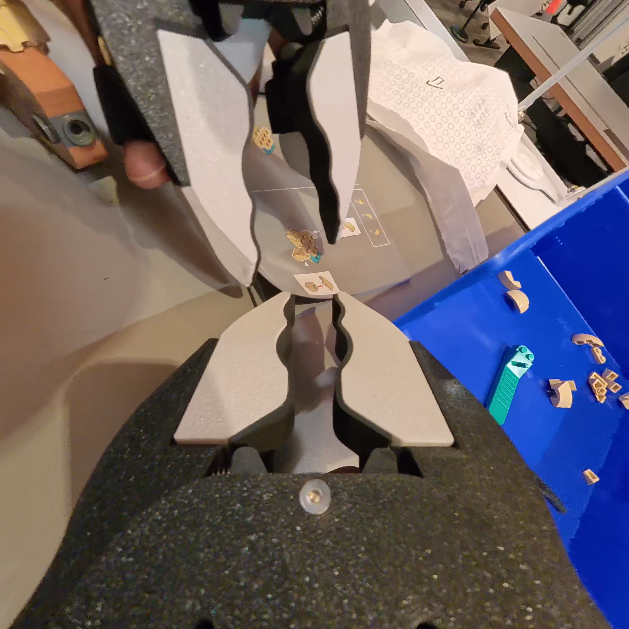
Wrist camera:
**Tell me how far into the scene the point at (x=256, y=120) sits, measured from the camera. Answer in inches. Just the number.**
8.2

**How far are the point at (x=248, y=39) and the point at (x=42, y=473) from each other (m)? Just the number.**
0.189

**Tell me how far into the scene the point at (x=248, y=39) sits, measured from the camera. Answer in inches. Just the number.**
4.0

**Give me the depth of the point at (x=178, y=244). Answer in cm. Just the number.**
15.5

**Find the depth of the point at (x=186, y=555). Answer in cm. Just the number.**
4.2

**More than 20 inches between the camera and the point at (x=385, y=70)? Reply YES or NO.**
NO

